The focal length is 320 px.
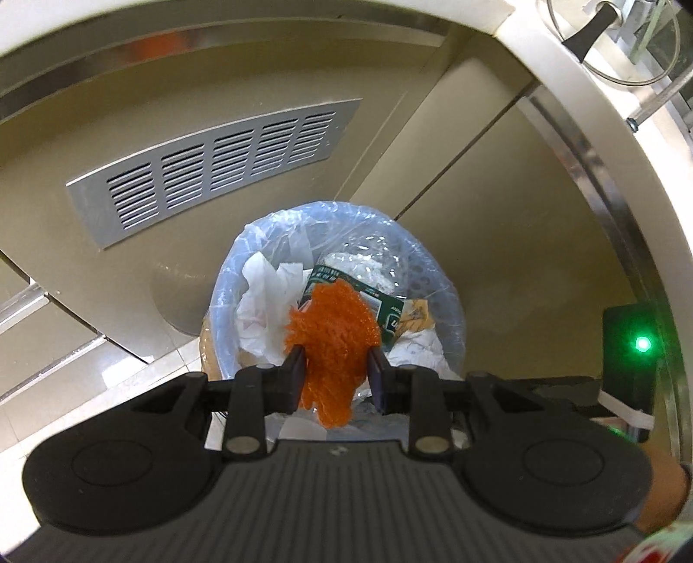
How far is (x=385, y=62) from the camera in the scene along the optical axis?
0.206 meters

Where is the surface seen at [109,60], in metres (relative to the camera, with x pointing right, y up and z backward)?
(-0.094, 0.088, -0.085)

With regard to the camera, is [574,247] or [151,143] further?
[574,247]

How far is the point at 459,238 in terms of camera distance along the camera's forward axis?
0.349m

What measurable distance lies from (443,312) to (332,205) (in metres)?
0.157

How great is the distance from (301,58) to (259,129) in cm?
6.1

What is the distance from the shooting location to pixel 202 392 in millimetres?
84

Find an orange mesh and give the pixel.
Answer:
(334, 342)

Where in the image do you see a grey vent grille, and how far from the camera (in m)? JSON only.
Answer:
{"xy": [208, 167], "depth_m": 0.207}

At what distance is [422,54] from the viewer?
21.7 cm

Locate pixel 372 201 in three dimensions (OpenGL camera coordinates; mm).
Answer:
(46, 101, -434)

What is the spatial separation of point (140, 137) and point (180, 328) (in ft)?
1.463

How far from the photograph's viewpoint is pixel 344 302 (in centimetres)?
16.4

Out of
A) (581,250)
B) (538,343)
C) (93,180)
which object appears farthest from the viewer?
(538,343)

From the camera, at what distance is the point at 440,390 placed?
3.32 inches

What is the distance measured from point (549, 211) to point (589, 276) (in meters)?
0.074

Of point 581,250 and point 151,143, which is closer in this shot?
point 151,143

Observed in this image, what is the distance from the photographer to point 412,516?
4.1 centimetres

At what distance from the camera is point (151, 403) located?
2.92 inches
